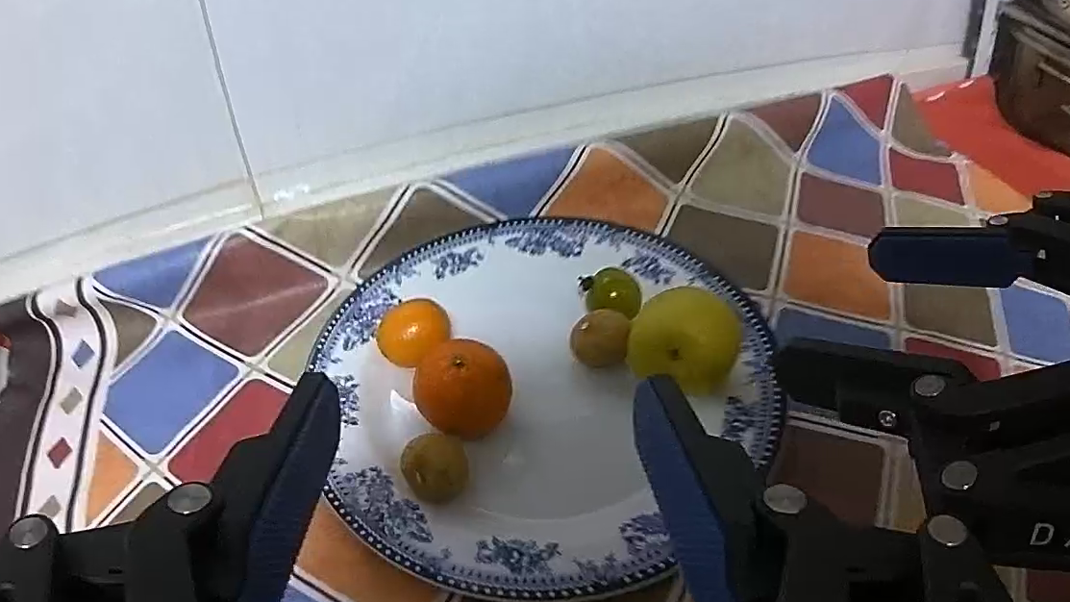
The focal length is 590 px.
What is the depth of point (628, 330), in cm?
26.0
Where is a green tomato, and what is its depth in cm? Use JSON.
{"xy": [608, 289], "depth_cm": 28.1}
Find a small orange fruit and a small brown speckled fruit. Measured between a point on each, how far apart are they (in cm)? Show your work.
Small orange fruit: pixel (463, 388), depth ≈ 22.9 cm
Small brown speckled fruit: pixel (436, 471), depth ≈ 21.1 cm
Difference across the image ≈ 3.0 cm
Depth difference = 22.9 - 21.1 = 1.8 cm
Distance = √(difference across the image² + depth difference²) = √(3.0² + 1.8²) = 3.5 cm
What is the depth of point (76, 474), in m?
0.229
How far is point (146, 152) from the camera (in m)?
0.294
